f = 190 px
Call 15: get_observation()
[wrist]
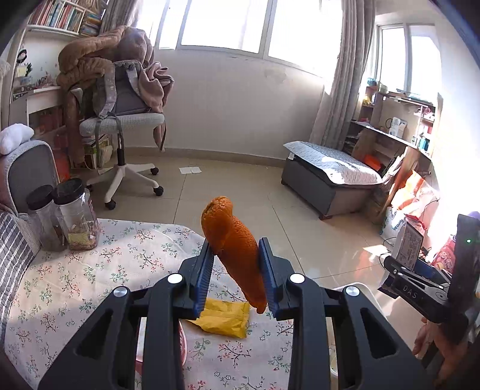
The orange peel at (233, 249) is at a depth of 10.5 cm.
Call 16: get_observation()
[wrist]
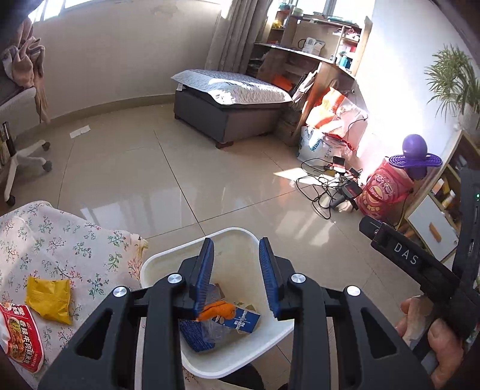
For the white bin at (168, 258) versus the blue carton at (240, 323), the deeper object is the blue carton.
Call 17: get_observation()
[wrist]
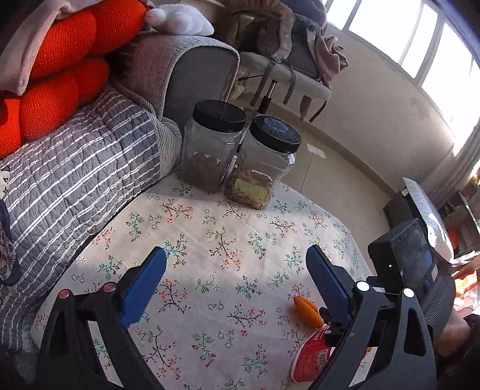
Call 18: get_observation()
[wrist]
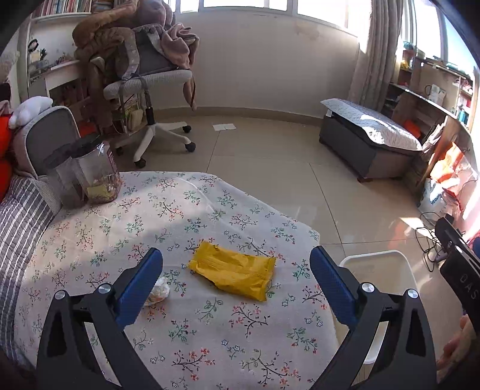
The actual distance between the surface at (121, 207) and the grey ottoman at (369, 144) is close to 113.9 cm.
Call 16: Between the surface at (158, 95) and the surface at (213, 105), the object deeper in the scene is the surface at (158, 95).
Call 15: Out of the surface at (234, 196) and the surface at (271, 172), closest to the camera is the surface at (234, 196).
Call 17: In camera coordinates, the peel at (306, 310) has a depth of 24.5 cm.
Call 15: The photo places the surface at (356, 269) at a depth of 75.4 cm.
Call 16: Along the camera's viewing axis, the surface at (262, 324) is 37.1 cm out.
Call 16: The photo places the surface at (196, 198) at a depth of 74.1 cm.
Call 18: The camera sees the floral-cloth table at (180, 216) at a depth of 36.4 cm.
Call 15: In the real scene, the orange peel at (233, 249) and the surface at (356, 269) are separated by 95.9 cm, point to point.
